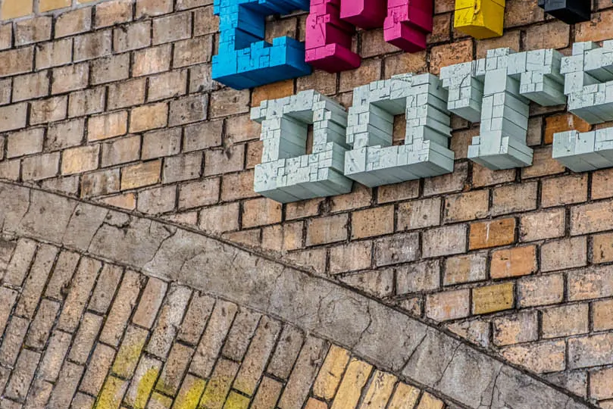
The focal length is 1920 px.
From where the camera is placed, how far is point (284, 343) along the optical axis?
6.60 metres

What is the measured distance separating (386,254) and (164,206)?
3.18ft

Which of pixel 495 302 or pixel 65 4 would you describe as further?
pixel 65 4

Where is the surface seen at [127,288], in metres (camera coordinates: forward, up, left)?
(7.01, -0.31, 0.65)

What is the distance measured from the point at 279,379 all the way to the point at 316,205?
0.63 metres

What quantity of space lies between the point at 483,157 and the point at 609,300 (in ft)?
2.08

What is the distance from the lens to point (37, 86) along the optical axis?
7492mm

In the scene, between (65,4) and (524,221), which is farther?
(65,4)

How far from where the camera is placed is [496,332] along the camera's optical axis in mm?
6211

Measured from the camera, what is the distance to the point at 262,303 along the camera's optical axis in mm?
6700

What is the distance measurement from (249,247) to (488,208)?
94cm

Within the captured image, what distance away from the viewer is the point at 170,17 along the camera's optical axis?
285 inches

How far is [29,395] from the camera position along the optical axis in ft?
23.3

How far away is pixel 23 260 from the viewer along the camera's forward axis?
23.9ft

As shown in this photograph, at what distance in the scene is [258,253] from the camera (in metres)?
6.79

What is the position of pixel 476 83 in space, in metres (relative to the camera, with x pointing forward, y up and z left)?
(6.39, 0.40, -0.57)

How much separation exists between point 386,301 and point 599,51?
43.7 inches

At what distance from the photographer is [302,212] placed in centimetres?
674

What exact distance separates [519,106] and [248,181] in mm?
1114

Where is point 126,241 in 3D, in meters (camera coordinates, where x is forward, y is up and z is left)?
(7.08, -0.13, 0.66)
